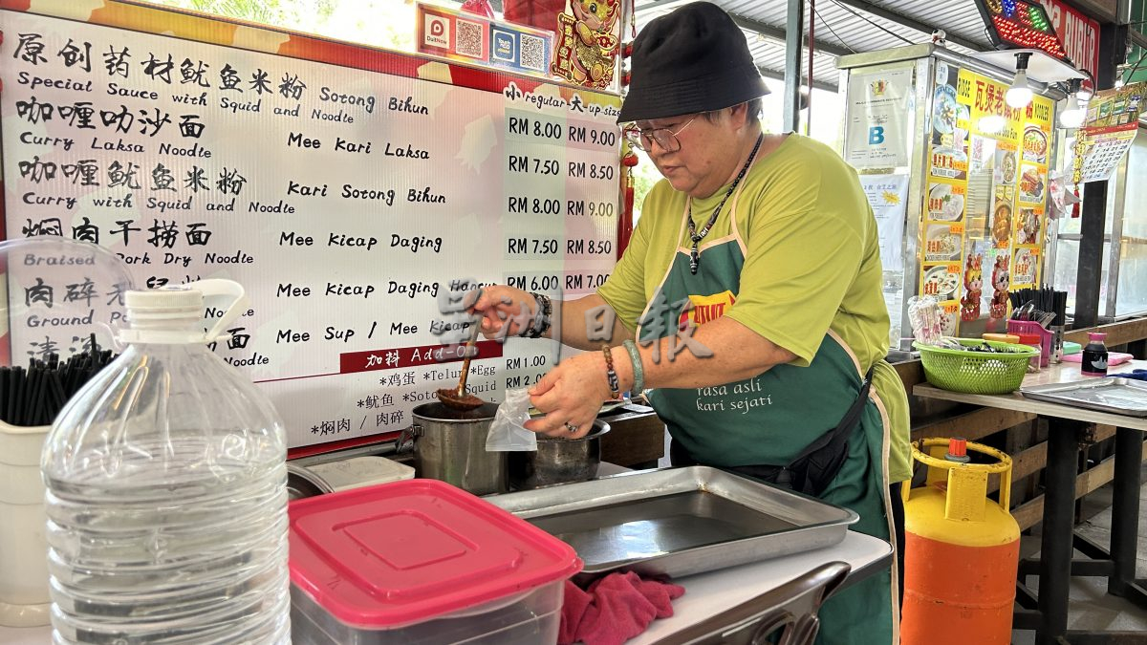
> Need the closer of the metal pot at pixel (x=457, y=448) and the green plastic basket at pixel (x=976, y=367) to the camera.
The metal pot
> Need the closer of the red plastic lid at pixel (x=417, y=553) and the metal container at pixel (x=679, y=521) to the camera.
The red plastic lid
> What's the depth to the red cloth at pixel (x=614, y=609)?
1.01 m
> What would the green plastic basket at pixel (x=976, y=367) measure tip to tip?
0.25 m
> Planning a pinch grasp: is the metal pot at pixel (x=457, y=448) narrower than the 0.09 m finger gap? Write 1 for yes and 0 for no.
0
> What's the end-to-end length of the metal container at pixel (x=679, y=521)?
0.47 m
